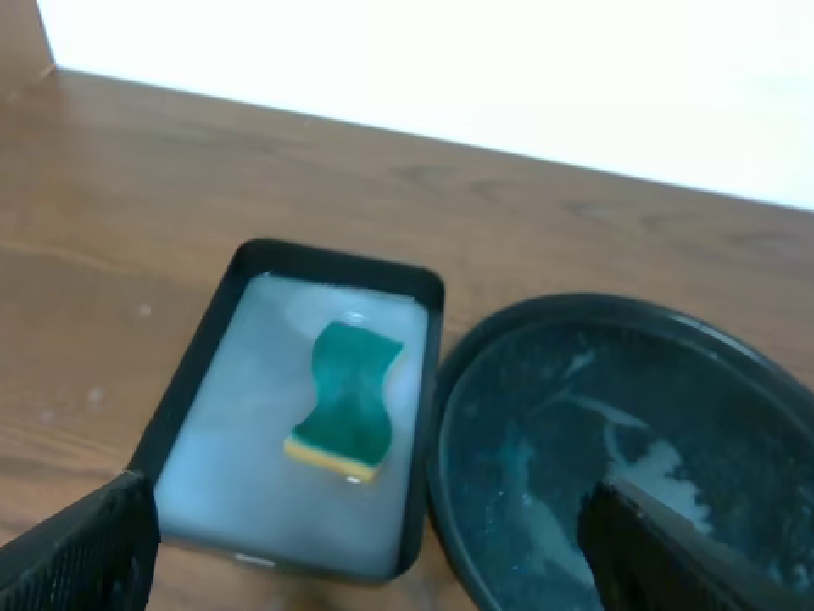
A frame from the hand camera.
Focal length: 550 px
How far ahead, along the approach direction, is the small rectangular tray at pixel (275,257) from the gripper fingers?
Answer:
Estimated 40.3 centimeters.
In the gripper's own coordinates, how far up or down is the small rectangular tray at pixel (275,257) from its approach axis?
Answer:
It's 11.0 centimeters down.
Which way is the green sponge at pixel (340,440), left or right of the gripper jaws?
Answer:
From what I can see, left.
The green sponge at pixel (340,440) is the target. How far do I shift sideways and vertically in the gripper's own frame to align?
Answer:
Move 2.2 centimeters left and 18.0 centimeters down.
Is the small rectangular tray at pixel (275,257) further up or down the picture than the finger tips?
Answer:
The small rectangular tray at pixel (275,257) is further up in the picture.
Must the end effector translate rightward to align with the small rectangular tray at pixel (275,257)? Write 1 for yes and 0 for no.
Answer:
0
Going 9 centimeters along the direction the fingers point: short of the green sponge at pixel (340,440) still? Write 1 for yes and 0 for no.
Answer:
1
